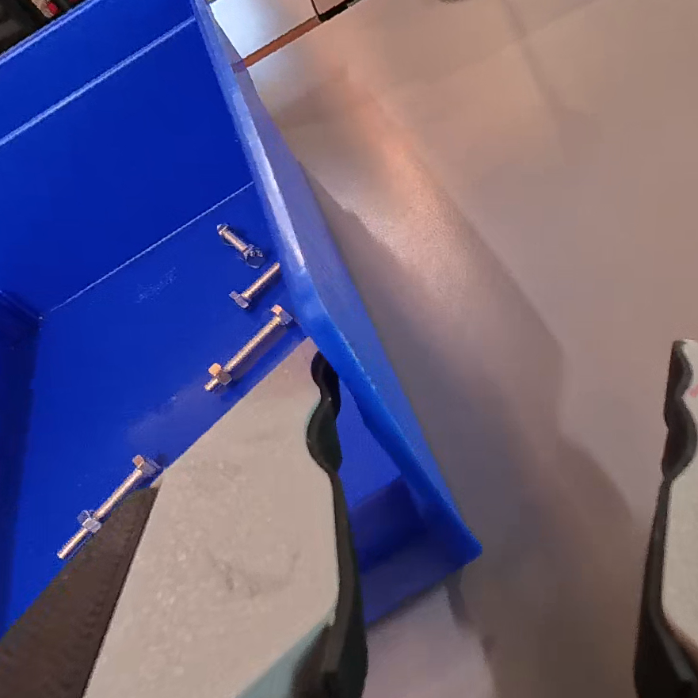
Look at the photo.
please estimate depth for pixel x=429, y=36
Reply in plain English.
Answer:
Roughly 0.392 meters.
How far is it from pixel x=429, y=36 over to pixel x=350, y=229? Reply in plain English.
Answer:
About 0.160 meters, straight-line.
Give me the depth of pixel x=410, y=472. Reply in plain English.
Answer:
0.133 meters or so.
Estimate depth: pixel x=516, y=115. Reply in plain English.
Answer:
0.298 meters or so.
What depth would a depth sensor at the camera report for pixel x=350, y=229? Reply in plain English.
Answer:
It's 0.312 meters away.
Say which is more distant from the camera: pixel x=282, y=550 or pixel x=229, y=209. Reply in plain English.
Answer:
I think pixel x=229, y=209.
